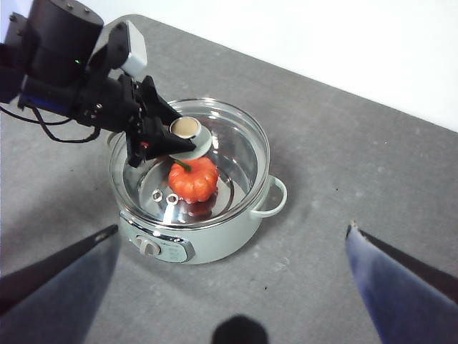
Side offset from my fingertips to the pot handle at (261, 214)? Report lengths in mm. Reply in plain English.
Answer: Something like 38 mm right.
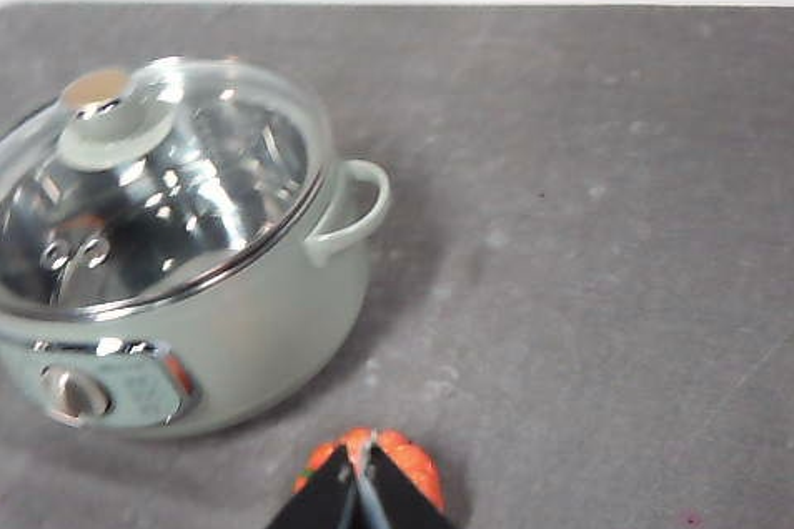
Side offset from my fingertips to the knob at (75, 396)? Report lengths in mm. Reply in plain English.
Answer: Something like 154 mm left.
